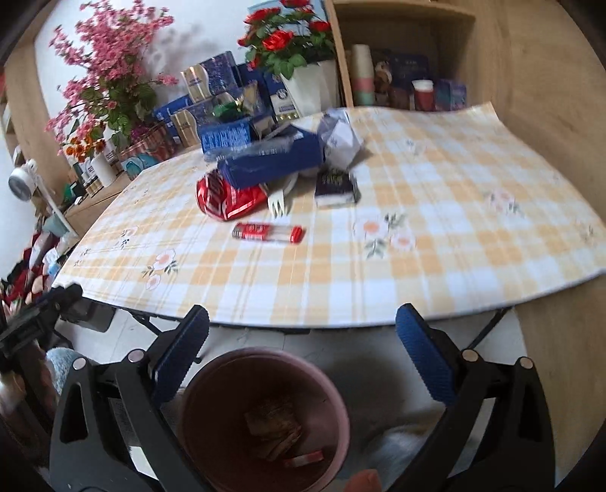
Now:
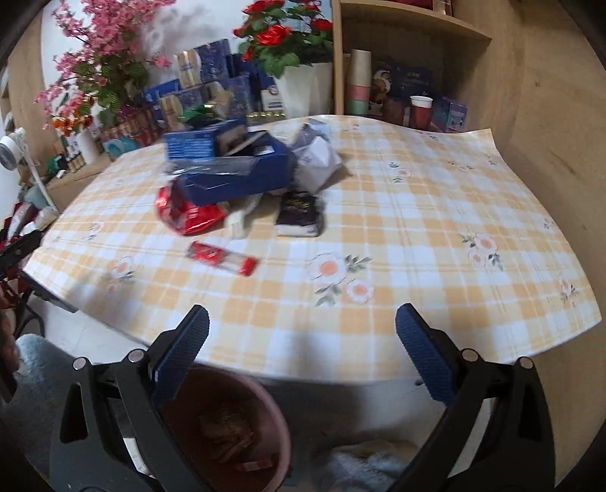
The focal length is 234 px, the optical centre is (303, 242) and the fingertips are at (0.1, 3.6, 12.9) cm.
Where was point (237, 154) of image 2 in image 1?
[273, 138]
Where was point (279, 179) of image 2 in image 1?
[314, 157]
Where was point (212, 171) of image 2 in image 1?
[254, 153]
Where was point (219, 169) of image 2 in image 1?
[260, 150]
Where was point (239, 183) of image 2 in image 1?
[278, 164]
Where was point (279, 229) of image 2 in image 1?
[320, 201]
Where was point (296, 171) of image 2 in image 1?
[327, 151]
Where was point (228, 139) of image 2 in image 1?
[261, 128]
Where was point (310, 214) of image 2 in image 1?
[345, 186]
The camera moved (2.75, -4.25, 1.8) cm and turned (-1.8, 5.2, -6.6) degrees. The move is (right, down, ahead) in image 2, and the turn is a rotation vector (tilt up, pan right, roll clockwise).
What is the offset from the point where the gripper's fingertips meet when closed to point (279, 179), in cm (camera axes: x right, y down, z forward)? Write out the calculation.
Same point in image 1: (314, 157)
Lens distortion: too large to triangulate
Depth ≈ 25.3 cm
Right of the camera ≈ -2.6 cm
Down from the camera ≈ -7.0 cm
Offset = (right, down, depth) − fingertips = (-2.6, -7.0, 25.3) − (0.1, 3.6, 12.9) = (-2.7, -10.6, 12.4) cm
Between the fingers? no
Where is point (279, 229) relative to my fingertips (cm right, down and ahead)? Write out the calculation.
Same point in image 1: (320, 201)
Lens distortion: small
Corrected for the turn = (320, 201) rotated by (1.8, -5.2, 6.6) degrees = (304, 195)
Parallax in y = 195 − 229 = -34 px
Pixels from centre = 195 − 242 = -47 px
Depth = (focal length × move down − pixels from centre × move ahead) ÷ parallax = (234 × (-4.25) − (-47) × 1.8) ÷ (-34) = (-994.5 − (-84.6)) ÷ (-34) = -909.9 ÷ (-34) = 26.8 cm
Right of the camera = (x − centre x) × depth ÷ focal length = (279 − 303) × 26.8 ÷ 234 = -2.7 cm
Down from the camera = (y − centre y) × depth ÷ focal length = (229 − 242) × 26.8 ÷ 234 = -1.5 cm
Offset = (right, down, depth) − fingertips = (-2.7, -1.5, 26.8) − (0.1, 3.6, 12.9) = (-2.8, -5.1, 13.9) cm
Between the fingers? no
